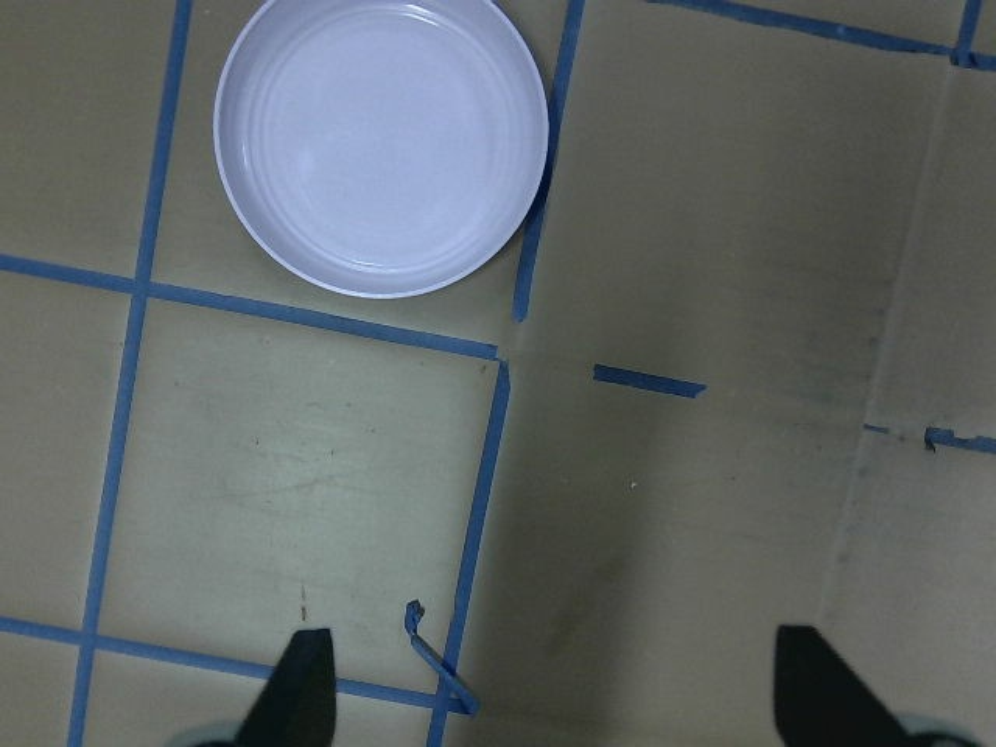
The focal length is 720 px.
Question: The plate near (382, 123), left or right of the fingertips, and how much, in centimetres?
Answer: left 8.8 cm

Question: Along the approach direction, how far must the gripper still advance to reach the plate, in centimetres?
Answer: roughly 30.9 cm

Question: Do the fingers need to come up or go down in the wrist cam's view to aim at the plate?
Answer: up

